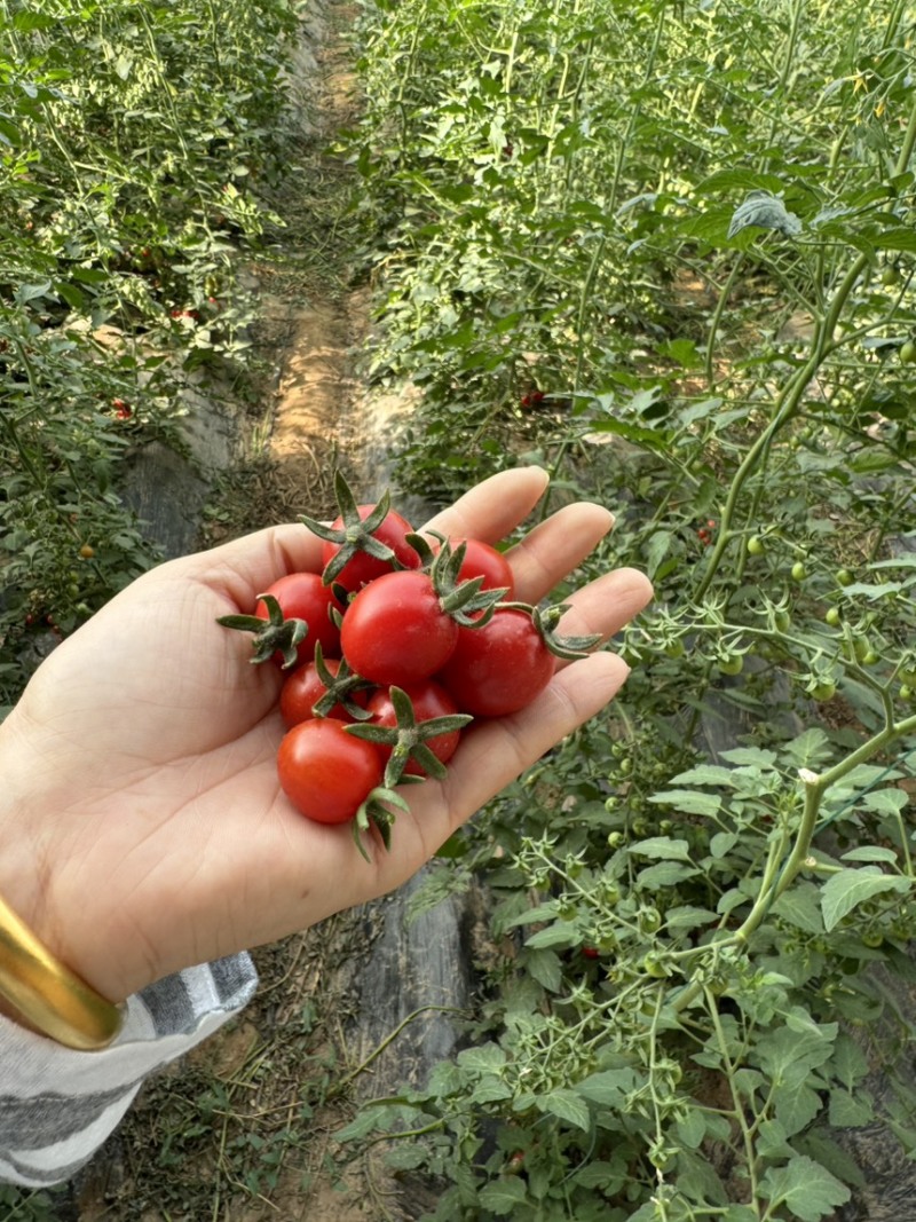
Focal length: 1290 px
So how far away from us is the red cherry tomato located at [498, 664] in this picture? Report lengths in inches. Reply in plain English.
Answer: From the lens, the red cherry tomato located at [498, 664] is about 11.8 in away.
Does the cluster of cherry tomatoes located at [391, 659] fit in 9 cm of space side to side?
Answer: yes
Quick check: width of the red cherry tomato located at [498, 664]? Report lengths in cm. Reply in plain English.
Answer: The width of the red cherry tomato located at [498, 664] is 2.5 cm.
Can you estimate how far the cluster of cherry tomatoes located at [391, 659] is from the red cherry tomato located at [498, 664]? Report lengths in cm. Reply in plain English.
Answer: Going straight from the red cherry tomato located at [498, 664] to the cluster of cherry tomatoes located at [391, 659] covers 2.8 cm.
